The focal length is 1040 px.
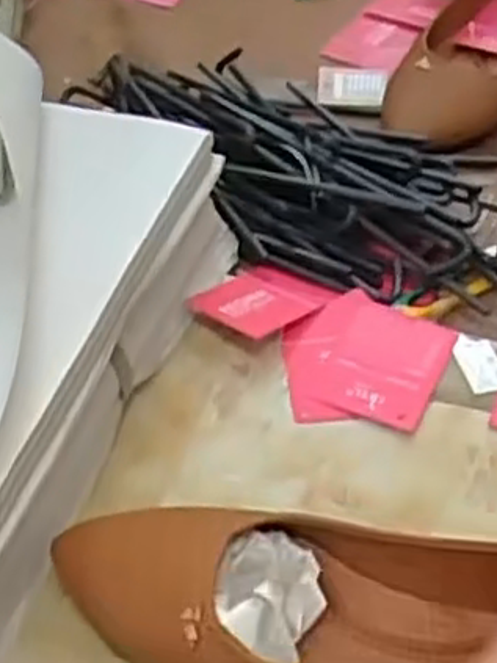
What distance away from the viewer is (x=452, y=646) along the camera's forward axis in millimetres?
426

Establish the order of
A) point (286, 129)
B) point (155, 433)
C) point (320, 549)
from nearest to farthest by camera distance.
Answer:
point (320, 549)
point (155, 433)
point (286, 129)

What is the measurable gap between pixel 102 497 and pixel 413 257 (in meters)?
0.23

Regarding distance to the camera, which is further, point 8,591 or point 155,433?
point 155,433

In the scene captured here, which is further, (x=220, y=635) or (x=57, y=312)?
(x=57, y=312)

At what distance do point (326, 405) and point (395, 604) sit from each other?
0.12m

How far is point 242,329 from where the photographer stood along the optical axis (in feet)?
1.81

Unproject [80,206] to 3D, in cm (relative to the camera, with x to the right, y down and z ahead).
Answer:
(-9.8, -7.3, 59.6)

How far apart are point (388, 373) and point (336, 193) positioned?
118mm

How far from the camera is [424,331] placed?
55.7cm

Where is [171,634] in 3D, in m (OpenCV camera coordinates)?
(-0.030, 0.117, 0.410)

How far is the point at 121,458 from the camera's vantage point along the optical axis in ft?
1.64

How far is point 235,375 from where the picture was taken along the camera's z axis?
1.793 ft

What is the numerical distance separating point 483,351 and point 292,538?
0.17 m

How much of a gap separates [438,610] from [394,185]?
26.4 cm

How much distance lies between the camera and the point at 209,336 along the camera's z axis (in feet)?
1.83

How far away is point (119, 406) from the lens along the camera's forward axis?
1.694 ft

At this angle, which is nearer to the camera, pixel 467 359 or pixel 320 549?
pixel 320 549

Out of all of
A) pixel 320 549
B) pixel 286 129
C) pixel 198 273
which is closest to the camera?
pixel 320 549

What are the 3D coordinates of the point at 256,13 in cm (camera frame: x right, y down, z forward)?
(0.7, -26.5, 85.1)

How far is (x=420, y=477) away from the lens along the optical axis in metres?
0.50

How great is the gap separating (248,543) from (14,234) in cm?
18.6

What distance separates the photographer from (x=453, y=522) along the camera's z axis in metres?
0.49
